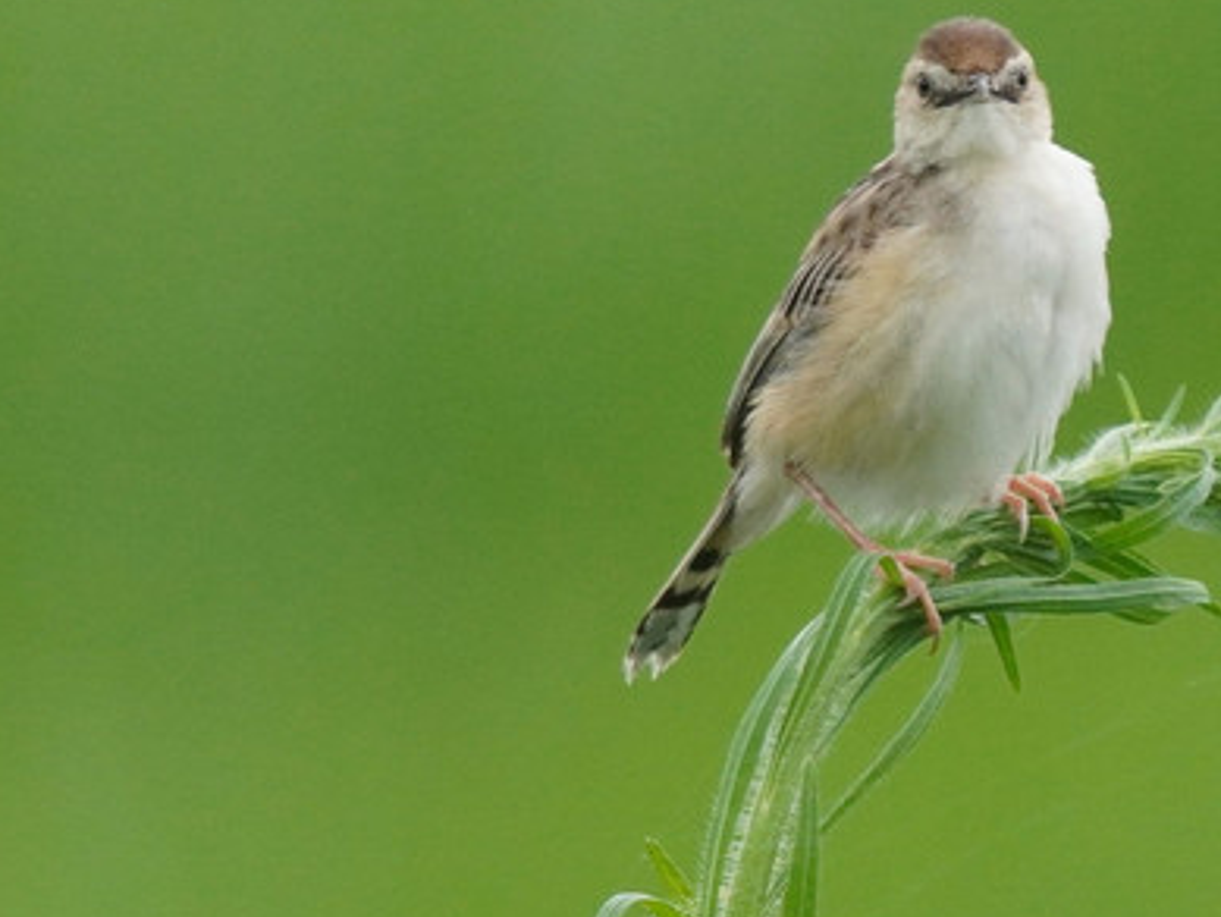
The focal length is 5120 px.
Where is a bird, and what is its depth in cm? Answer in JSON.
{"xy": [918, 337], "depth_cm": 63.4}
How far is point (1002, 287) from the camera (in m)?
0.637
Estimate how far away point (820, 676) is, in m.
0.379
